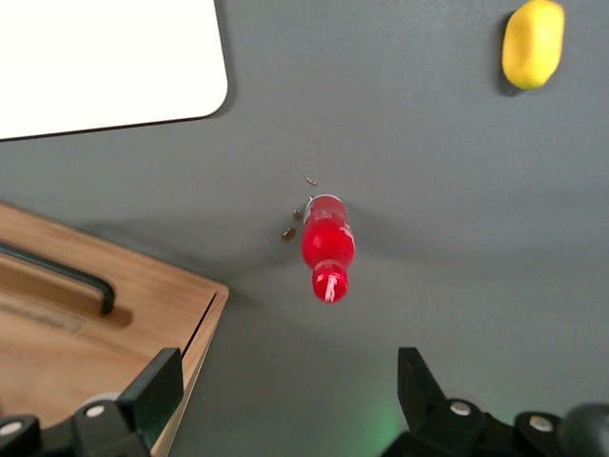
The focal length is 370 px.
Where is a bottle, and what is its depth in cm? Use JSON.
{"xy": [328, 243], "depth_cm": 32.4}
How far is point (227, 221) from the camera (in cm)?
45.5
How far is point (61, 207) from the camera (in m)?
0.45
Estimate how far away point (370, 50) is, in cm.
38.8
